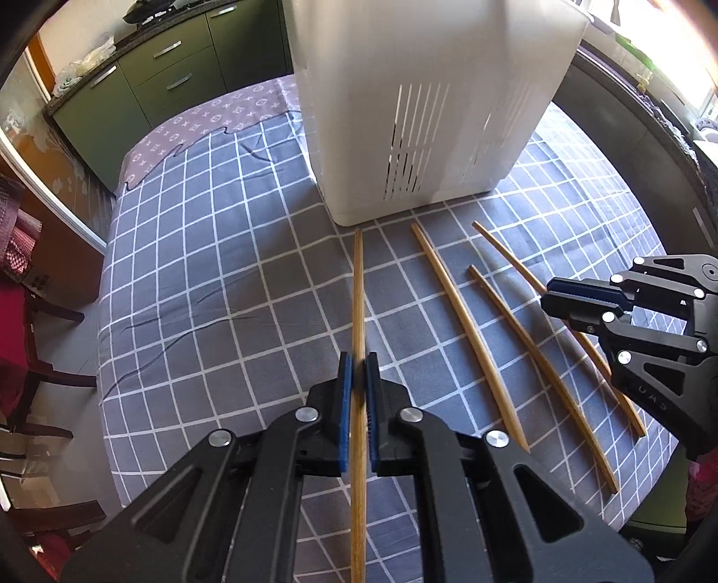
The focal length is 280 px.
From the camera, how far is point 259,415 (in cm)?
13.0

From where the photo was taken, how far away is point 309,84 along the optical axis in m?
0.08

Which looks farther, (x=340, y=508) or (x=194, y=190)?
(x=194, y=190)

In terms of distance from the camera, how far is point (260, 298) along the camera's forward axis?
15.4 centimetres

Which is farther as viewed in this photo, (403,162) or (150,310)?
(150,310)

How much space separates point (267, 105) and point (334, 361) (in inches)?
10.26

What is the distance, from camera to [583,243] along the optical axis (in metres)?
0.17

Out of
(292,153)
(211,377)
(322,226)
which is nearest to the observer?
(211,377)

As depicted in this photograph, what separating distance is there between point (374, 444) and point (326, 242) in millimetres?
123

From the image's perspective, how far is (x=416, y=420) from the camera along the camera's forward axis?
76mm

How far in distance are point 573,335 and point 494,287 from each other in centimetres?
7.2

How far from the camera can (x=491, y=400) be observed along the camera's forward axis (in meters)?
0.13

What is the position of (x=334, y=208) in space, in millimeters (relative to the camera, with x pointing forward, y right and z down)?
(151, -12, -49)

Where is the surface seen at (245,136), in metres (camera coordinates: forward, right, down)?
(0.208, -0.101, -0.144)

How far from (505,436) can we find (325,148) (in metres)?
0.13

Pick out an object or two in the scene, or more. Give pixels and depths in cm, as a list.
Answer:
- grey checked tablecloth (214, 277): 15.8 cm
- tall white slotted utensil holder (403, 112): 9.5 cm

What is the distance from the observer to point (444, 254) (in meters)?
0.17

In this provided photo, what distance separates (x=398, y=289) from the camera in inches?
6.14
